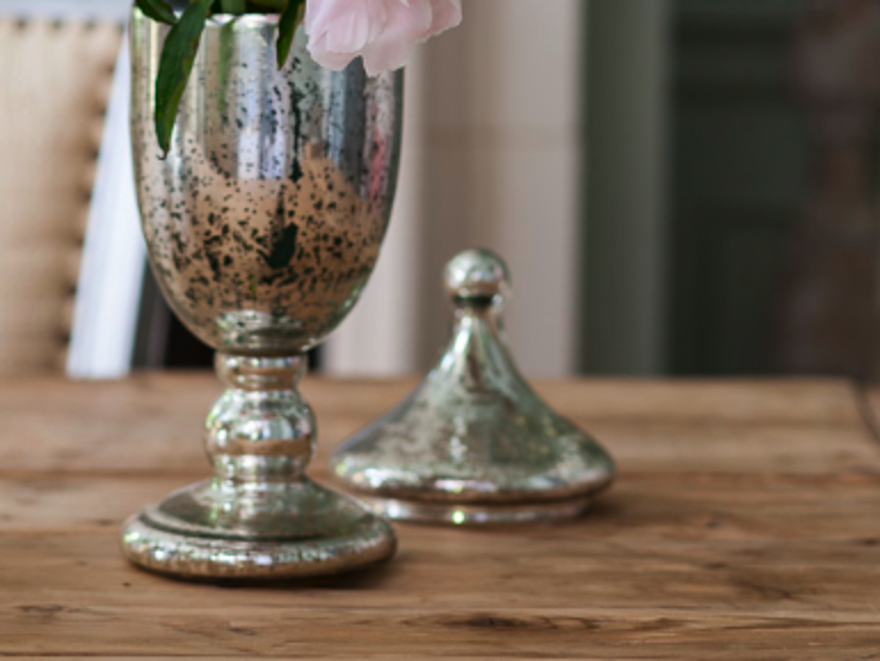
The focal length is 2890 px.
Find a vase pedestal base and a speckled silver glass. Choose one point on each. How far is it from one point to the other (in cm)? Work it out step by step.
Vase pedestal base: pixel (257, 531), depth ≈ 127.0 cm
Speckled silver glass: pixel (261, 287), depth ≈ 126.1 cm
Difference across the image ≈ 10.8 cm
Depth difference = 127.0 - 126.1 = 0.9 cm
Total distance = sqrt(difference across the image^2 + depth difference^2) = sqrt(10.8^2 + 0.9^2) = 10.8 cm
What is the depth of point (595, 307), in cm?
271.5
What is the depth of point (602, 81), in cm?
267.6
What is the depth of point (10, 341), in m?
1.900
